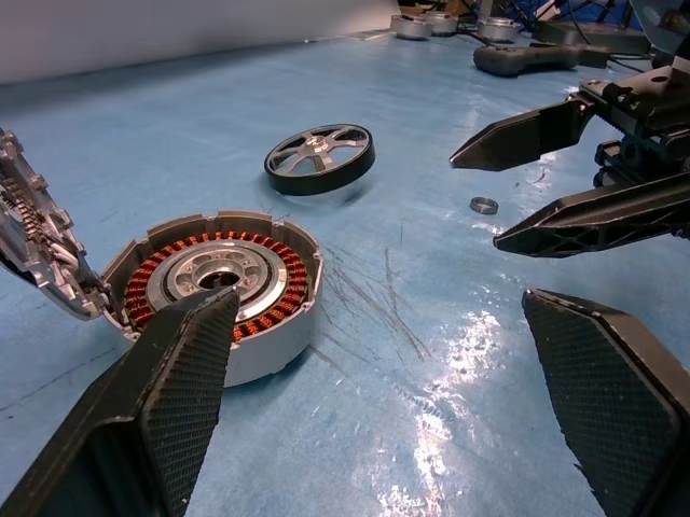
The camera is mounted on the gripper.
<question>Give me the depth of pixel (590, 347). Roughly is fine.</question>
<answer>79 mm</answer>
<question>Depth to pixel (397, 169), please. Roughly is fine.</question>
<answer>348 mm</answer>
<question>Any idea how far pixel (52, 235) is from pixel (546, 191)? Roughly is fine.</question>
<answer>323 mm</answer>
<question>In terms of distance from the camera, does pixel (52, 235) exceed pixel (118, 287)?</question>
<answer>no</answer>
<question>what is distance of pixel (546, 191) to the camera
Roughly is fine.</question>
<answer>332 mm</answer>
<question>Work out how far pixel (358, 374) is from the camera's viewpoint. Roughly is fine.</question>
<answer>177 mm</answer>
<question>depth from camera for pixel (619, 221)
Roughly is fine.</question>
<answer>155 mm</answer>
